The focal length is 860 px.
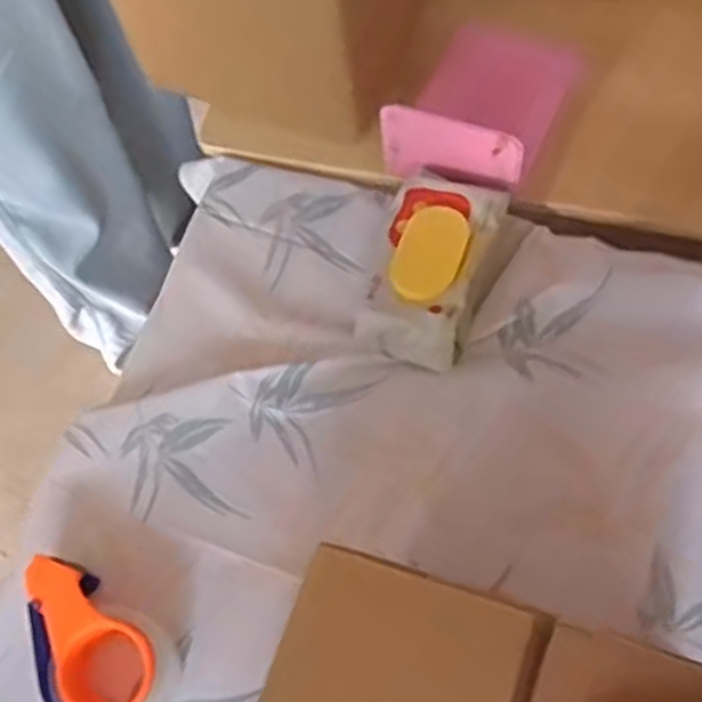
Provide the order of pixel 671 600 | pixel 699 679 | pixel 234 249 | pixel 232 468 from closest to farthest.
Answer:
1. pixel 699 679
2. pixel 671 600
3. pixel 232 468
4. pixel 234 249

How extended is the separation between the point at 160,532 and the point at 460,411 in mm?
290

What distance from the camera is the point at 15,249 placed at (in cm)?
103.4

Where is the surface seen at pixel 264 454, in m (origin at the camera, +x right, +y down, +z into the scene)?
(-0.081, 0.097, 0.786)

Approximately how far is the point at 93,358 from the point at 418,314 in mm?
766

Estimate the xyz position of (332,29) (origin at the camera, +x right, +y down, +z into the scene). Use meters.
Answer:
(-0.020, -0.321, 0.897)

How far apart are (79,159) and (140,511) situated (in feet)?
1.422

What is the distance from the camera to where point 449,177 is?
84.5 centimetres

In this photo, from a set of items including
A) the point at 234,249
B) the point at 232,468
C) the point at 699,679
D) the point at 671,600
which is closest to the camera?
the point at 699,679

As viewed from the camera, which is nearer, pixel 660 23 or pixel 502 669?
pixel 502 669

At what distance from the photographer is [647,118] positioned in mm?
904

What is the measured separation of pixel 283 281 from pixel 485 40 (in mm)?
342

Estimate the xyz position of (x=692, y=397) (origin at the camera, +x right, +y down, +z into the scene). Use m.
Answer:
(0.291, 0.042, 0.755)

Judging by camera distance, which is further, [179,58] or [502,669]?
[179,58]

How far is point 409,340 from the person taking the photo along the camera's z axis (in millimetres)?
780

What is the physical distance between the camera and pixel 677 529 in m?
0.729

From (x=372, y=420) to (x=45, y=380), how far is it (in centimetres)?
78.1

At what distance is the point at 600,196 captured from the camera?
2.999 feet

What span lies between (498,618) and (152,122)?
920mm

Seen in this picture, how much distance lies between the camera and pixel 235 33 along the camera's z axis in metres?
0.895

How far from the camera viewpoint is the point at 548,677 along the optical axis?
0.444 m

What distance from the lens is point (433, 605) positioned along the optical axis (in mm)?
461

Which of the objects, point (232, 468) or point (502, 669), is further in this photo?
point (232, 468)
